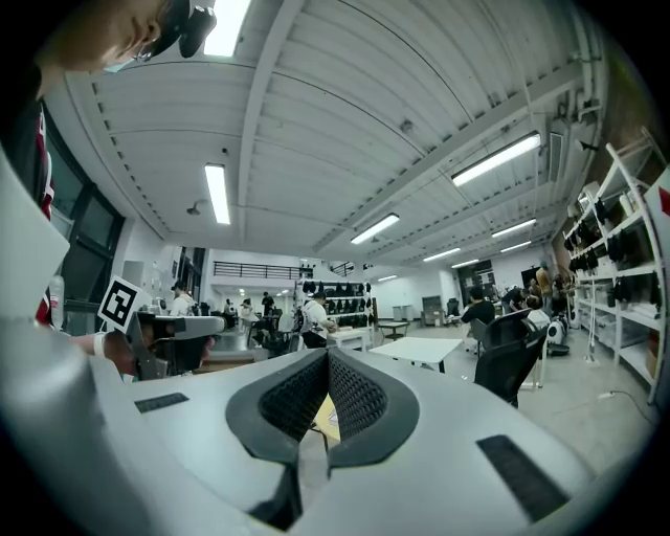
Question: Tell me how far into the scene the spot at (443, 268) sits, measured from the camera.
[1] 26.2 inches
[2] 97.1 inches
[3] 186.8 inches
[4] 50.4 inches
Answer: [3]

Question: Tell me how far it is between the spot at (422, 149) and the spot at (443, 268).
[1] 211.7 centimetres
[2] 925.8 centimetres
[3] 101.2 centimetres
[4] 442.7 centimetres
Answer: [4]

